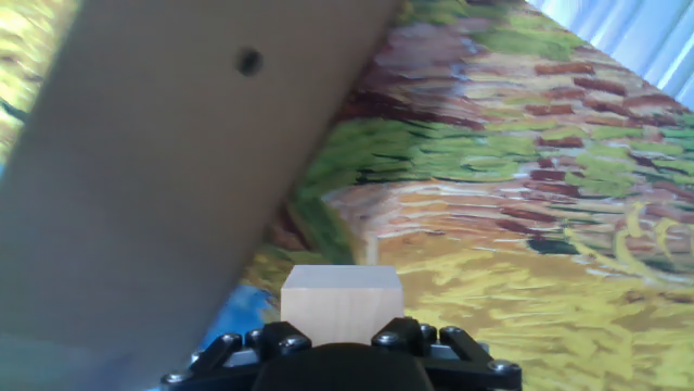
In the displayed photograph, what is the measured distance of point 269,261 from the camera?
1.664 ft

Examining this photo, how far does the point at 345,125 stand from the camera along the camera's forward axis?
0.493m
